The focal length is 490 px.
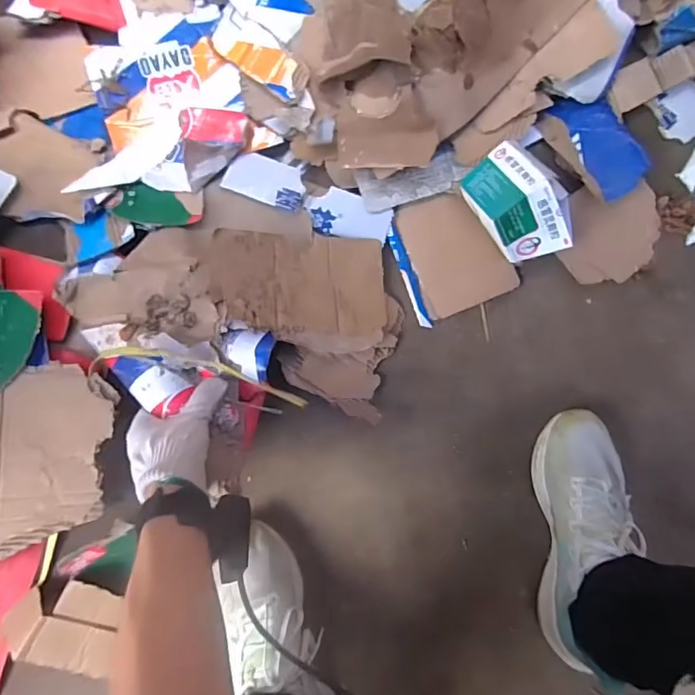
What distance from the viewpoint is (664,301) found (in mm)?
615

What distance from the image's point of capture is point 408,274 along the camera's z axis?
0.627 m

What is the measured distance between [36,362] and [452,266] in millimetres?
504

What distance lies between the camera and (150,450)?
19.16 inches

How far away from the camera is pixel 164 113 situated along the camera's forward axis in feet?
2.038

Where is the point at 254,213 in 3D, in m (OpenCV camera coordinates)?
(-0.111, -0.164, 0.607)

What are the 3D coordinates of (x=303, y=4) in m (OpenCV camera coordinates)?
(-0.049, -0.407, 0.573)

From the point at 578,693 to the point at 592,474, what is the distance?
10.40 inches

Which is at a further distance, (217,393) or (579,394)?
(579,394)

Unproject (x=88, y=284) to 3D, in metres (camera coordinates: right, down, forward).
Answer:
(-0.282, -0.071, 0.570)

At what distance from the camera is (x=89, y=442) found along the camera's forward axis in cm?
56.8

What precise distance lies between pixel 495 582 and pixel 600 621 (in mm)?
143

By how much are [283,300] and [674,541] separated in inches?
22.87

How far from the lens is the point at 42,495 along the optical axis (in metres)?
0.572

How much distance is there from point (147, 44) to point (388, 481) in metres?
0.612

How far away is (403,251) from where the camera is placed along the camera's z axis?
62.9cm

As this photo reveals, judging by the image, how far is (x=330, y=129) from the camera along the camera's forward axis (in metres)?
0.581

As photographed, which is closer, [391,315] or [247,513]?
[247,513]

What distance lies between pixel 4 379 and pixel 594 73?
807mm

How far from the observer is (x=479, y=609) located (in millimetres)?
609

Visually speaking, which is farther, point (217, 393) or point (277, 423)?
point (277, 423)
